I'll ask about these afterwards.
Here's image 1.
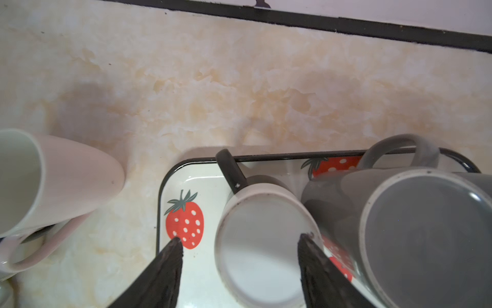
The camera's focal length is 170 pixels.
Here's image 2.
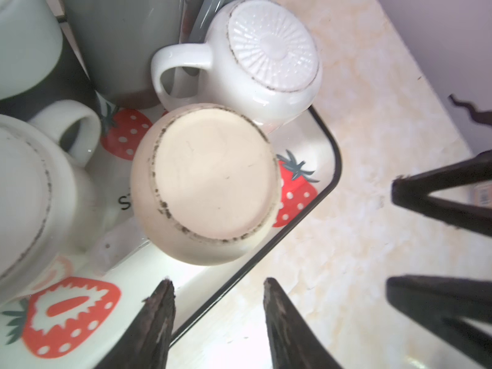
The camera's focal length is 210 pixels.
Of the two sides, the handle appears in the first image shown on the right.
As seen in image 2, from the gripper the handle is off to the left.
